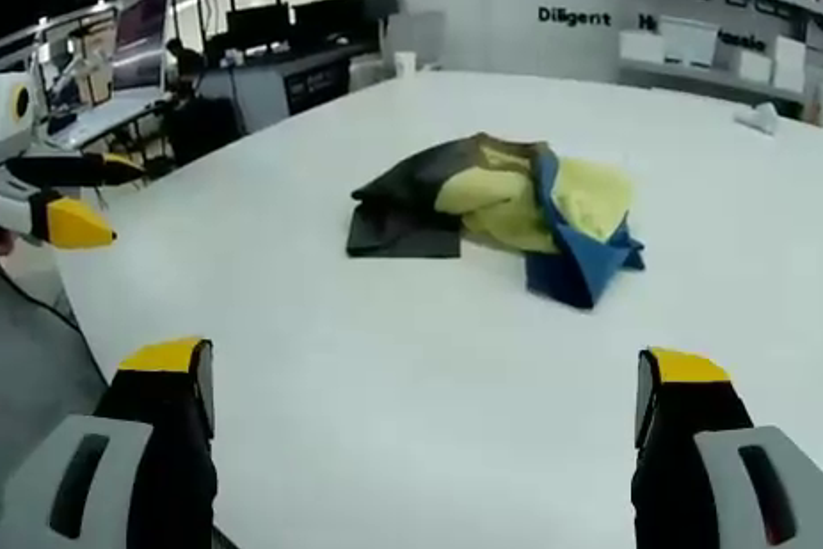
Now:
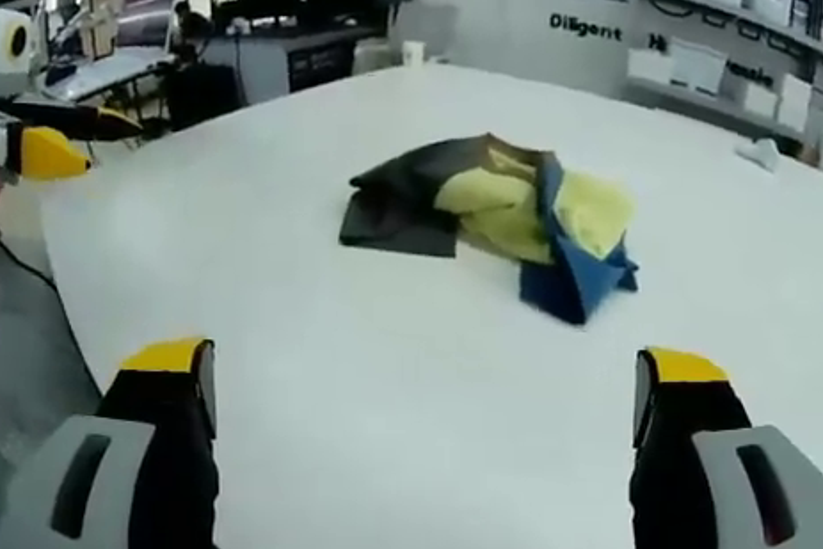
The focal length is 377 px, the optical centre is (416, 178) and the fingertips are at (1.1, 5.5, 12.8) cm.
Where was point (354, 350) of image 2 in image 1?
[366, 355]
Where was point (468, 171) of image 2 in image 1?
[464, 171]
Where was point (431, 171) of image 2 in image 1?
[429, 176]
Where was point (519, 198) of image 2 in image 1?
[516, 191]
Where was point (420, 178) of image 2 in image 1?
[419, 184]
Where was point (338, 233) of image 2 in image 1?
[345, 246]
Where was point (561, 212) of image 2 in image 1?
[560, 200]
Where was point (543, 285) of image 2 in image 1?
[548, 273]
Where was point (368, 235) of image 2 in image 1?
[374, 245]
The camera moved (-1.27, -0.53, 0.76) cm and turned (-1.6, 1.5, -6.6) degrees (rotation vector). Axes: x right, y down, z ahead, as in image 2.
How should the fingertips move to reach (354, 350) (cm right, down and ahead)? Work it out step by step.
Same point in image 1: (366, 355)
Lens distortion: too large to triangulate
Estimated depth ≈ 23.7 cm
Right of the camera ≈ -4.3 cm
Down from the camera ≈ 11.8 cm
From the fingertips = (right, down, depth) - fingertips = (-4.3, 11.8, 23.7) - (1.1, 5.5, 12.8) = (-5.4, 6.3, 10.9) cm
Between the fingers? no
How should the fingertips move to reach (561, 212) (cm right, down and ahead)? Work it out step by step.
Same point in image 1: (560, 200)
Lens distortion: too large to triangulate
Estimated depth ≈ 33.0 cm
Right of the camera ≈ 13.4 cm
Down from the camera ≈ 3.1 cm
From the fingertips = (right, down, depth) - fingertips = (13.4, 3.1, 33.0) - (1.1, 5.5, 12.8) = (12.3, -2.4, 20.2) cm
Between the fingers? no
